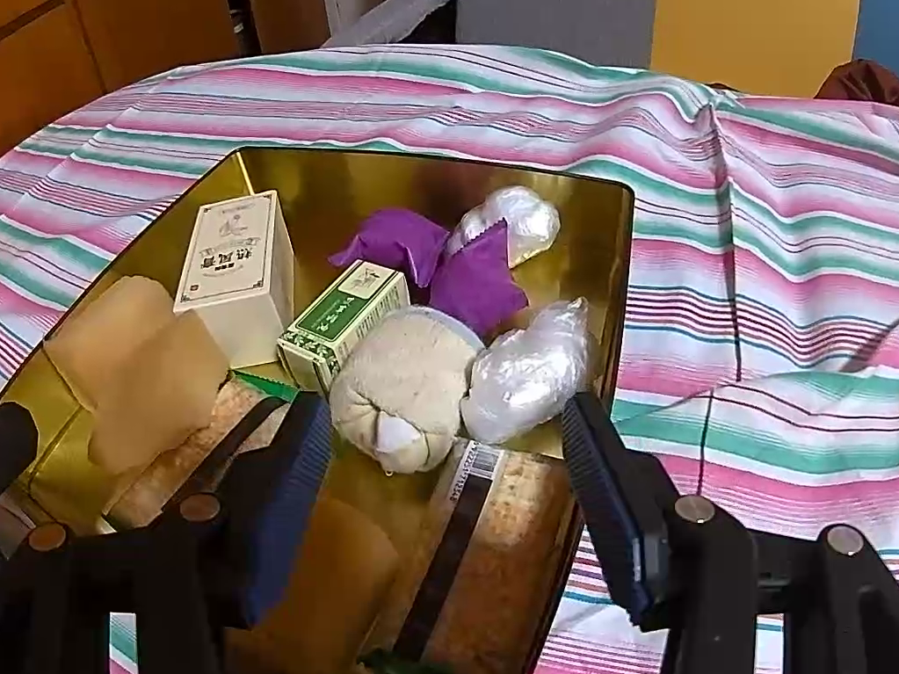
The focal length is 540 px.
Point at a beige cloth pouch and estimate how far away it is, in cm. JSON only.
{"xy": [404, 387], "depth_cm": 20.9}
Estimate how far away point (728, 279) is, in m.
0.28
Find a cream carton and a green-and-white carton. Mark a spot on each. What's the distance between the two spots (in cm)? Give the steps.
Cream carton: pixel (233, 273), depth ≈ 26.0 cm
Green-and-white carton: pixel (343, 317), depth ≈ 25.7 cm
Gap across the image ≈ 6.2 cm
Depth gap = 26.0 − 25.7 = 0.3 cm
Straight-line distance = √(gap across the image² + depth gap²) = √(6.2² + 0.3²) = 6.2 cm
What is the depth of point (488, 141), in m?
0.43
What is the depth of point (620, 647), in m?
0.15
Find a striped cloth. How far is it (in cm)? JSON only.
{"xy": [896, 330], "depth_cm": 23.1}
